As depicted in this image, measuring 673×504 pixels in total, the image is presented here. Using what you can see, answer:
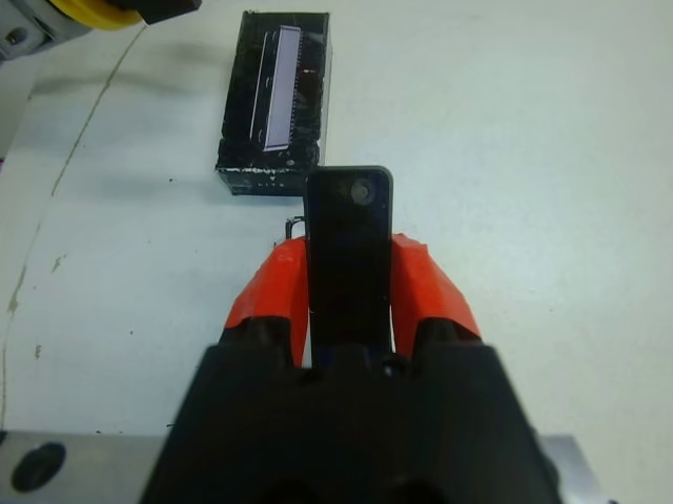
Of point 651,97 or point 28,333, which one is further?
point 651,97

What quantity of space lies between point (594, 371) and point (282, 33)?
0.26 meters

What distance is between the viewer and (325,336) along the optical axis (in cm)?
12.1

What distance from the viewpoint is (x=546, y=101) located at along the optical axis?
0.21 meters

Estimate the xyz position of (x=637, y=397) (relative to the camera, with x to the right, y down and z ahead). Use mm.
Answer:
(149, 64, 157)

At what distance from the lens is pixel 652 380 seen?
0.521ft

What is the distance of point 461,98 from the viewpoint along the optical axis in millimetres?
207

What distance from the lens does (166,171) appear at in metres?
0.19

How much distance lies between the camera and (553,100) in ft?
0.68

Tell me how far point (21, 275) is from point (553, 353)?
294mm

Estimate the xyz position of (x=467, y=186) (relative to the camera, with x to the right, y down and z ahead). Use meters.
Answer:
(0.073, -0.052, 0.189)

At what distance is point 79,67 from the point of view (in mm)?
212

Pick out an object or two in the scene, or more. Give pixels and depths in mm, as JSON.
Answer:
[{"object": "flat black crinkled lid", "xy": [276, 103], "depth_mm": 176}]

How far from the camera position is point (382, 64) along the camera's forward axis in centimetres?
21.4

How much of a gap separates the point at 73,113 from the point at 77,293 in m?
0.12

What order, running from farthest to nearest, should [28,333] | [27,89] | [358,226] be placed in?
1. [27,89]
2. [28,333]
3. [358,226]

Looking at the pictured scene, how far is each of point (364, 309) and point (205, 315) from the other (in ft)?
0.32

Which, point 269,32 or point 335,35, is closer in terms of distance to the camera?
point 269,32
